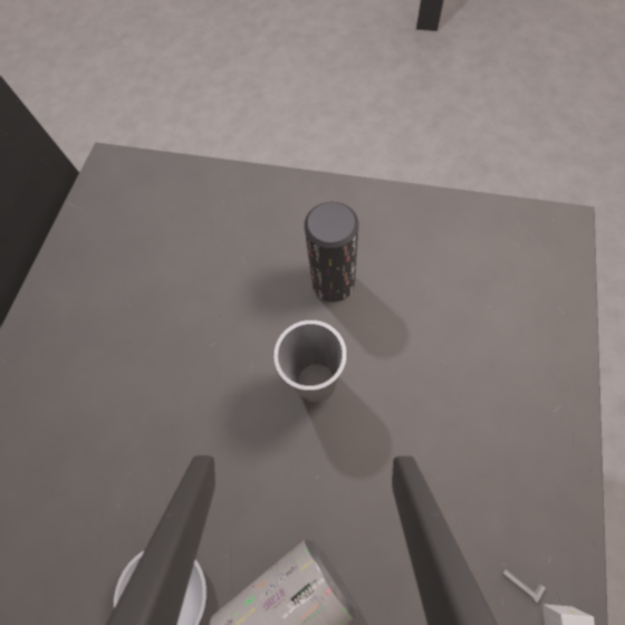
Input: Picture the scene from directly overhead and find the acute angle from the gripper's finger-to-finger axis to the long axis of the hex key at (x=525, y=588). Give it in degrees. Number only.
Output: 39
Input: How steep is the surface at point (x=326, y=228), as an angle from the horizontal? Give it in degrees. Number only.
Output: 0
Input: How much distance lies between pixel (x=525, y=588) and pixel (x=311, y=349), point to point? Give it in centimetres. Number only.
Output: 29.8
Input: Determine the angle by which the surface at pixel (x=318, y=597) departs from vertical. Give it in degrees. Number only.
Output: 86
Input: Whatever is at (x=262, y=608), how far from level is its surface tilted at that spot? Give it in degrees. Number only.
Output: 29
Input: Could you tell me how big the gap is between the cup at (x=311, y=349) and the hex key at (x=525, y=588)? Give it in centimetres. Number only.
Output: 23.1
